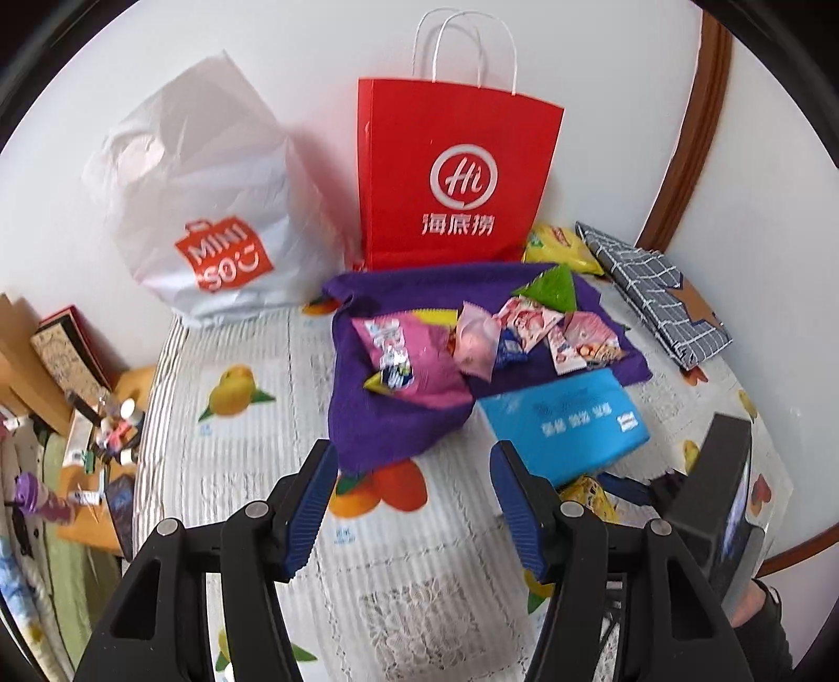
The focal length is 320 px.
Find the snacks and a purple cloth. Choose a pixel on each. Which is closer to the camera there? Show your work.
Snacks: pixel (472, 336), depth ~ 31.1 cm
Purple cloth: pixel (388, 419), depth ~ 25.2 cm
Comparison: 25.2 < 31.1
Closer to the camera: purple cloth
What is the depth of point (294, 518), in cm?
7.4
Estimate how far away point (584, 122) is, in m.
0.37
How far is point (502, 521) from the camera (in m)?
0.24
